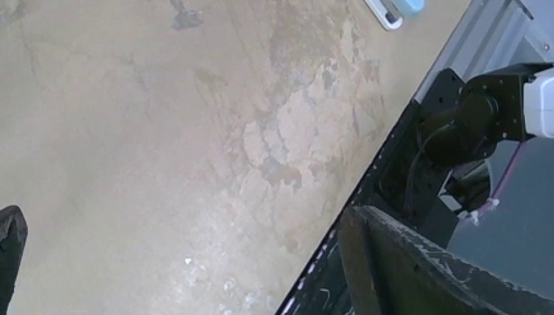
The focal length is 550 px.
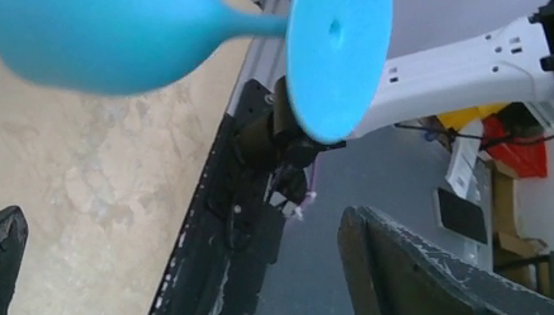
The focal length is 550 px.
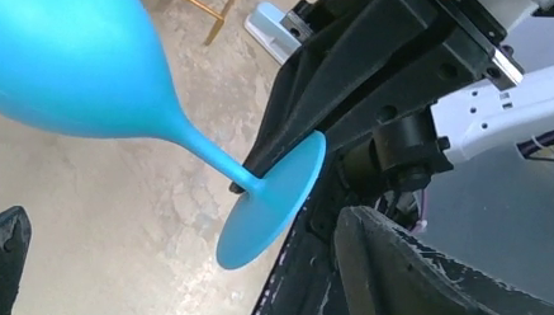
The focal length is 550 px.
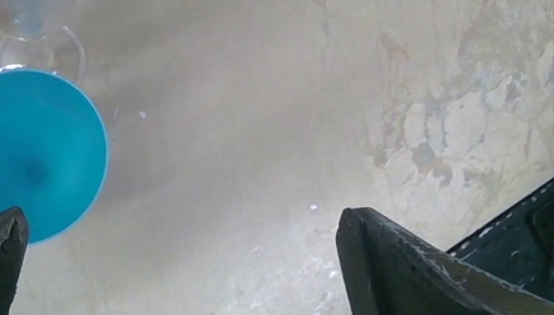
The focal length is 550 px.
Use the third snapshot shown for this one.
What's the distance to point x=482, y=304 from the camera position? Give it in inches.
3.5 inches
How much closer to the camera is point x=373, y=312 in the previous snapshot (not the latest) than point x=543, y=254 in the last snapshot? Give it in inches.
16.6 inches
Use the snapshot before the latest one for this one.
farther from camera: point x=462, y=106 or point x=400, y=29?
point x=462, y=106
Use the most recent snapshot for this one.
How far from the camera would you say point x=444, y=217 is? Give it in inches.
20.8 inches
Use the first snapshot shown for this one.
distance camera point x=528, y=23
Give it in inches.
31.3 inches
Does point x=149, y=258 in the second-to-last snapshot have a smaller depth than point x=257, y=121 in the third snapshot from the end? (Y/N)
Y
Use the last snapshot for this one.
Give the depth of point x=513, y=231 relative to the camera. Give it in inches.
21.6 inches
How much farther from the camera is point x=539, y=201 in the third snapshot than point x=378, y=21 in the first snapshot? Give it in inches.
7.9 inches
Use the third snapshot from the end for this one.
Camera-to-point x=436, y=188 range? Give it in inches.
37.1 inches
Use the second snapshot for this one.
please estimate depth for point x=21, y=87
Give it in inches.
19.0 inches
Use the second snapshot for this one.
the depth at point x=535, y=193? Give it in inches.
114.1 inches
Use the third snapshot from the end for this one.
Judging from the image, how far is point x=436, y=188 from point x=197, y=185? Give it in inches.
19.4 inches
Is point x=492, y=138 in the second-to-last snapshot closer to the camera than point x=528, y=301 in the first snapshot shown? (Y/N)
N
